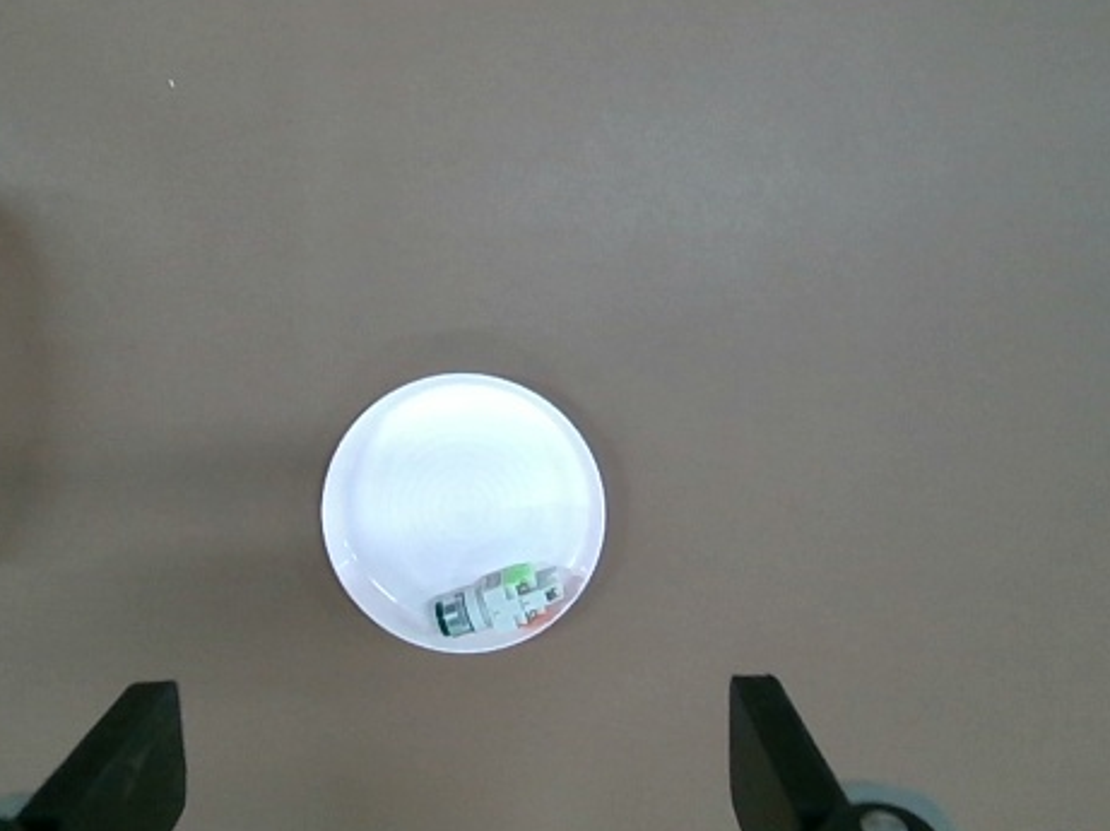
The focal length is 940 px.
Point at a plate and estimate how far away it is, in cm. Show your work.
Location: (461, 480)
Edges: (323, 513), (603, 513)
Size in the image = 603 - 323 = 280 px
True size ≈ 18.3 cm
Depth = focal length * true size / size in the image = 940 * 18.3 / 280 = 61.4 cm
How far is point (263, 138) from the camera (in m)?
0.608
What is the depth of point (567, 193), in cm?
60.7
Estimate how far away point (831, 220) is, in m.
0.605
